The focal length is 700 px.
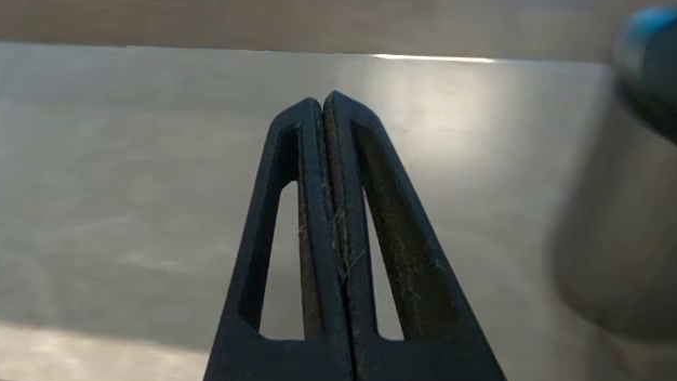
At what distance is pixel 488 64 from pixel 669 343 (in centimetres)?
46.0

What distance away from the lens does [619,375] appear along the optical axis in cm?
77.2

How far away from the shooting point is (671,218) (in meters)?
0.655

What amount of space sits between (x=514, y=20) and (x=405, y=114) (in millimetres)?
271

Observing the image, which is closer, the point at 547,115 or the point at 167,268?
the point at 167,268

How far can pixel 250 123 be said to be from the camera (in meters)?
1.003

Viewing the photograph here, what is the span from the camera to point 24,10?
1.204 metres

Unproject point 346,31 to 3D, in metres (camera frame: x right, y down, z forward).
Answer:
(0.010, -0.256, 1.120)

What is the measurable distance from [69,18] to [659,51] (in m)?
0.947

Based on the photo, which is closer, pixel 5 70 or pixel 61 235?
pixel 61 235

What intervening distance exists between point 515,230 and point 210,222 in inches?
15.11

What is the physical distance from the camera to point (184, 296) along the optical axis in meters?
0.845

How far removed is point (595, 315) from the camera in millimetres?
801

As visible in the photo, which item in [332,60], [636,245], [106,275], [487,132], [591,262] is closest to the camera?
[636,245]

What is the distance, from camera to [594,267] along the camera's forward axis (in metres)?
0.761

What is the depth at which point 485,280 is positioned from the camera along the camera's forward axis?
84.1cm

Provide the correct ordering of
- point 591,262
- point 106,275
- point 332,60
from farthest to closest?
1. point 332,60
2. point 106,275
3. point 591,262

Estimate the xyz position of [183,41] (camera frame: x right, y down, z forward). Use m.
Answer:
(-0.260, -0.247, 1.127)

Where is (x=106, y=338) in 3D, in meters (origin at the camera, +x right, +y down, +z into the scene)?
(-0.277, 0.175, 0.815)

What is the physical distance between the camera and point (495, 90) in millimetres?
1026

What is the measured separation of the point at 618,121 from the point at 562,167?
289 mm

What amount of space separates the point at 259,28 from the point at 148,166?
0.318m

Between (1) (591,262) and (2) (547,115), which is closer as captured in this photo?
(1) (591,262)
